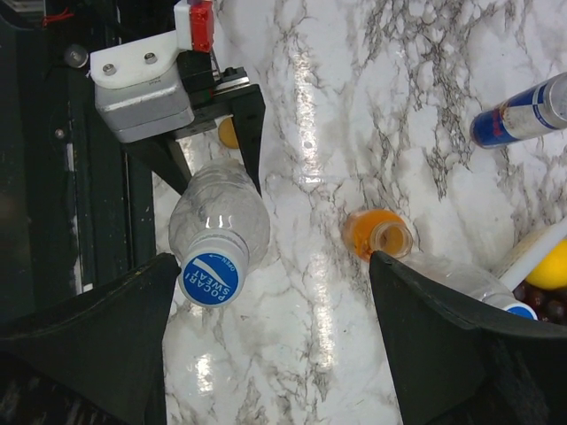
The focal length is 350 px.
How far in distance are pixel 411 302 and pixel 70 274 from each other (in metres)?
0.47

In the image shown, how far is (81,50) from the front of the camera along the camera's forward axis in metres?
0.44

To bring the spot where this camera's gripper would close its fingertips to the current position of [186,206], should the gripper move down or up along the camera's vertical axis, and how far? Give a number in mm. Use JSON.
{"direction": "up", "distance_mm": 24}

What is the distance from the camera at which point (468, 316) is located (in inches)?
3.05

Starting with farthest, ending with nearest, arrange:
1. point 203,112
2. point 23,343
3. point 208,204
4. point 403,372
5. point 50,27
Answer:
point 50,27 → point 203,112 → point 208,204 → point 403,372 → point 23,343

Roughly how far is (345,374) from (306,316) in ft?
0.31

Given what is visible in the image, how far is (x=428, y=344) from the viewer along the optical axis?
8.7 cm

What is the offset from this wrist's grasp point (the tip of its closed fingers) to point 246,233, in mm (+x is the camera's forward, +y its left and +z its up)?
(47, 16, 9)

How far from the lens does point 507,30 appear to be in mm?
461

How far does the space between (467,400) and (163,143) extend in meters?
0.23

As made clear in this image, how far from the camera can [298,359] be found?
0.46 metres

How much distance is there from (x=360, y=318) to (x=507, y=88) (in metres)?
0.37

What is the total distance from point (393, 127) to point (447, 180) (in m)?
0.10

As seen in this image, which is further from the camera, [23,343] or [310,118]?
[310,118]

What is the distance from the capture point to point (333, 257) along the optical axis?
1.498 ft

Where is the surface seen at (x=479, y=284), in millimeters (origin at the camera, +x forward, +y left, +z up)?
(293, -165, -60)

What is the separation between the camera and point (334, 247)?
45.7 cm

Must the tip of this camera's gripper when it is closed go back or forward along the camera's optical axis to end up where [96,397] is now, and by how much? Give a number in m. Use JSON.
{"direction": "back", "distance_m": 0.063}

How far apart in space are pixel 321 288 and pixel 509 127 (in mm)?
291

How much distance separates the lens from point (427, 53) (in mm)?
458

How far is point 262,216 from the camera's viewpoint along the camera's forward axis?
0.22m

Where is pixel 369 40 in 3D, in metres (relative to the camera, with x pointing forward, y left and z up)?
(0.456, -0.111, 0.230)

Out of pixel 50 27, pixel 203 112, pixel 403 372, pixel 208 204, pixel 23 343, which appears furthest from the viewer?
pixel 50 27

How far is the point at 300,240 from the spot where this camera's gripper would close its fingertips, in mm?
308

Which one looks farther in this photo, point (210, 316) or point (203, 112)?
point (210, 316)

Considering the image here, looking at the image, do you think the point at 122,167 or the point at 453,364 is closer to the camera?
the point at 453,364

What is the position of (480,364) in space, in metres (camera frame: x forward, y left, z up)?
(0.064, -0.036, -0.028)
